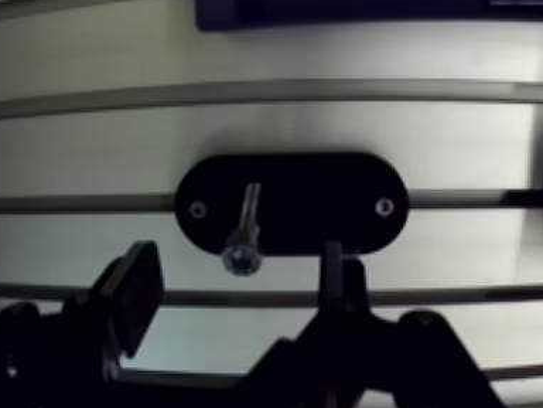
I'd like the distance from the camera to the spot at pixel (272, 259).
Options: 2.5 cm | 11.9 cm | 25.7 cm | 5.5 cm
25.7 cm
How far away from the viewer does the spot at pixel (106, 38) sit?
Options: 51.8 cm | 34.7 cm | 15.6 cm | 23.3 cm
23.3 cm
How far back from the lens is the spot at pixel (471, 269)?
Options: 16.7 cm | 24.7 cm
24.7 cm
What is the Euclidean distance between the spot at pixel (106, 38) and the spot at pixel (471, 269)?
Options: 9.3 cm | 20.3 cm
20.3 cm
Compare the depth of the spot at pixel (379, 159) and the spot at pixel (183, 336). Which is farther?
Options: the spot at pixel (183, 336) | the spot at pixel (379, 159)
the spot at pixel (183, 336)
Can you estimate how far the spot at pixel (410, 265) is from the spot at pixel (379, 159)?
Options: 3.7 cm | 5.5 cm | 2.5 cm
5.5 cm
